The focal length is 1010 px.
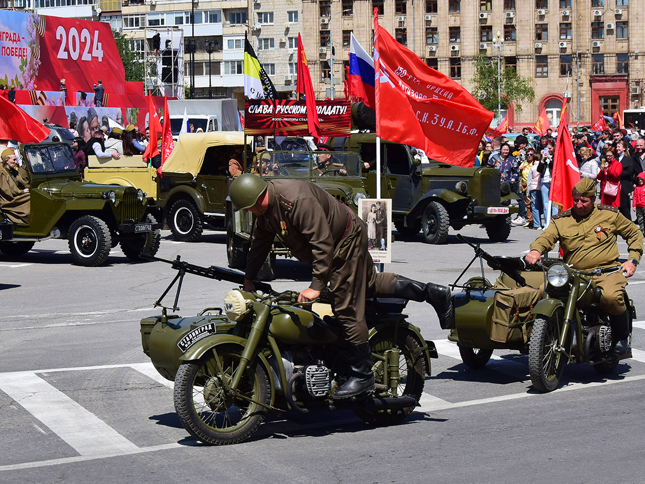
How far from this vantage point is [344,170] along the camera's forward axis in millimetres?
18545

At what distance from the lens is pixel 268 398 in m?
6.74

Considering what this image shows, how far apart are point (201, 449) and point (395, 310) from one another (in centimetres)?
172

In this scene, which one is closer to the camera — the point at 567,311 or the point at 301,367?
the point at 301,367

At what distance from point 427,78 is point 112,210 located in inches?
263

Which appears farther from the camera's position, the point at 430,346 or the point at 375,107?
the point at 375,107

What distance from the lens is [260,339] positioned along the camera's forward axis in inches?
262

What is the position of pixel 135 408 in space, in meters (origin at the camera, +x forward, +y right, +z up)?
(7.84, -1.45, -1.29)

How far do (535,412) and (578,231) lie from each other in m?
2.06

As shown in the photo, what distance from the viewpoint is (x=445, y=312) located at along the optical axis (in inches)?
309

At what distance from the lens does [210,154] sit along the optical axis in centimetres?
2238

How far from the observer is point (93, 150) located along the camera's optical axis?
23.5 m

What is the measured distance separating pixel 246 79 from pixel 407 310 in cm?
1384

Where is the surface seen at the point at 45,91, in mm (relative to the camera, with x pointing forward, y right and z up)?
(40671, -11105, 6012)

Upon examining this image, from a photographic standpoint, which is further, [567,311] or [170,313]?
[170,313]

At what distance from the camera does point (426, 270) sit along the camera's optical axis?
1677 cm

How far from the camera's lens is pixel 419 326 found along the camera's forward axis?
1168 centimetres

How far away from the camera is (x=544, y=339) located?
8.25 metres

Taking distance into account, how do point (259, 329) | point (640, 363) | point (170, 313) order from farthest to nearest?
point (170, 313) > point (640, 363) > point (259, 329)

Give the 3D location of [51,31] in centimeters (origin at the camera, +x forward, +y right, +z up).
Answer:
(4640, -1237, 959)

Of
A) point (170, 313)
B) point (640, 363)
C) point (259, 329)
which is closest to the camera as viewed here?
point (259, 329)

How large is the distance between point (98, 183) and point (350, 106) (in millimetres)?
5691

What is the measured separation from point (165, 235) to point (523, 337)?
16136mm
